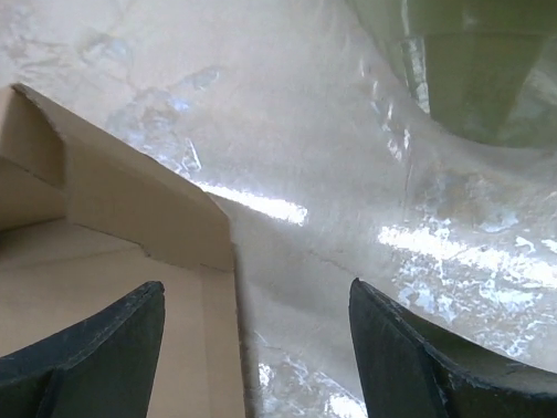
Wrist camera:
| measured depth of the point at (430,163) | 23.5 centimeters |
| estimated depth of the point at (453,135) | 23.4 centimeters |
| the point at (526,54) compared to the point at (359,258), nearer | The point at (526,54) |
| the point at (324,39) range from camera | 26.8 centimeters |
